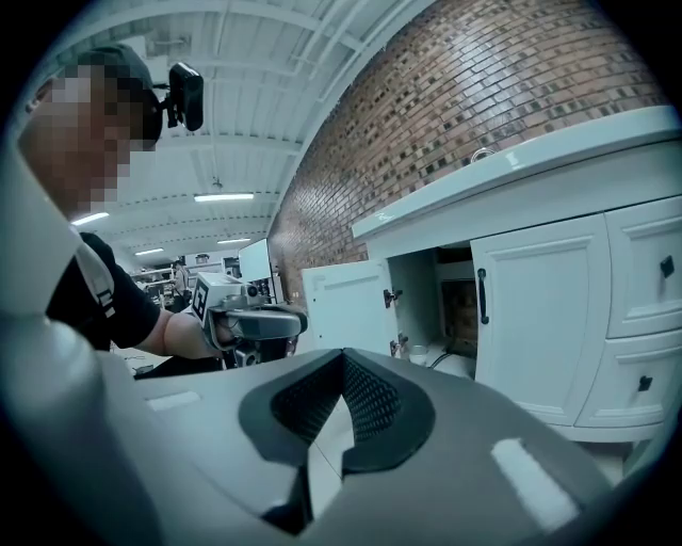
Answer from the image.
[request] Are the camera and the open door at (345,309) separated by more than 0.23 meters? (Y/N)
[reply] Y
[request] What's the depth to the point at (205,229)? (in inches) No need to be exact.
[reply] 133
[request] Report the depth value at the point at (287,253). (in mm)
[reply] 3023
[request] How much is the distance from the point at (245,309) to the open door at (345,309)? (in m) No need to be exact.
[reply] 0.27
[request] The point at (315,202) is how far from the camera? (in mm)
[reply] 1803
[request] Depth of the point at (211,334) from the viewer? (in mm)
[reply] 174
